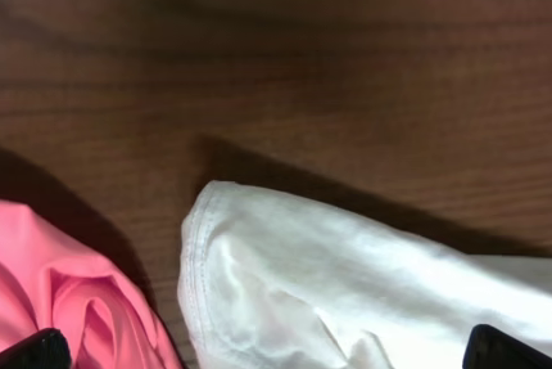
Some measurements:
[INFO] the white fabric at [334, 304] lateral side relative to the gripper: Right.
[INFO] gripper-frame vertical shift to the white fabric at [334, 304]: Down 4.5cm.
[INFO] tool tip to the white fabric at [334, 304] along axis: 6.8cm.
